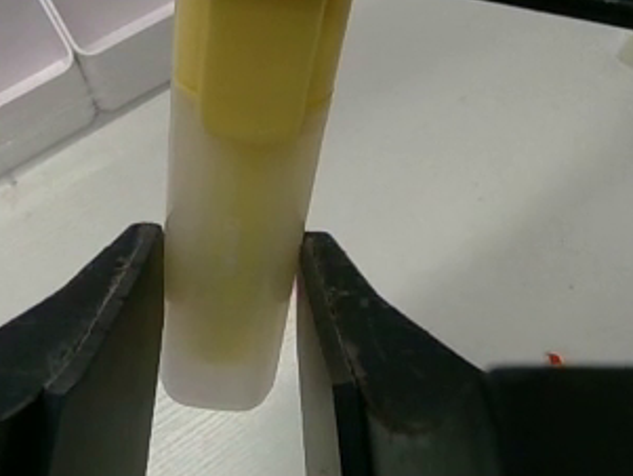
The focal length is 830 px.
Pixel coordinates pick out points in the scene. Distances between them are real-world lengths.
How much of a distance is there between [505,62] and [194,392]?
388 millimetres

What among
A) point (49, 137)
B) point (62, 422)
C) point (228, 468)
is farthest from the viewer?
point (49, 137)

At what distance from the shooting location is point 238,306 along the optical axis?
14.2 centimetres

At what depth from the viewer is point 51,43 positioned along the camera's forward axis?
17.91 inches

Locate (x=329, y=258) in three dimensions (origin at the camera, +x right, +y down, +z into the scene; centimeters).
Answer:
(0.2, 0.3, 12.5)

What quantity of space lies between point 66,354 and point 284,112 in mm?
46

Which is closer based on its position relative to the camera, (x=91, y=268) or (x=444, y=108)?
(x=91, y=268)

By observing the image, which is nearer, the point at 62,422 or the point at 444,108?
the point at 62,422

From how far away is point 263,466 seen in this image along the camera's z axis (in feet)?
1.39

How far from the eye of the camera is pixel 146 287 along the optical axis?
0.12m

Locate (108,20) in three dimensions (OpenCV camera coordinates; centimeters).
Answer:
(-12.3, -12.8, 46.9)

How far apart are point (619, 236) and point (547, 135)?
6.9 centimetres

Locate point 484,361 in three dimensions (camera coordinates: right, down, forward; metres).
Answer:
(0.087, 0.063, 0.444)

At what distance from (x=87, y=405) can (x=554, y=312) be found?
40.1 centimetres

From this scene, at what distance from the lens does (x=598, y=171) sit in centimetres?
47.9

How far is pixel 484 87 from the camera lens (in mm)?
490

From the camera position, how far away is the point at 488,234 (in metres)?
0.46

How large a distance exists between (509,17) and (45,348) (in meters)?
0.47

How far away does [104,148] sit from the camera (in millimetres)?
466

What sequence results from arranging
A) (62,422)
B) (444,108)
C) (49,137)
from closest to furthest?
(62,422)
(49,137)
(444,108)

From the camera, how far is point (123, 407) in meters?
0.10

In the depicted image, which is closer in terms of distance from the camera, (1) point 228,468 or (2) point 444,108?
(1) point 228,468

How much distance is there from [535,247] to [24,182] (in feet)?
0.95
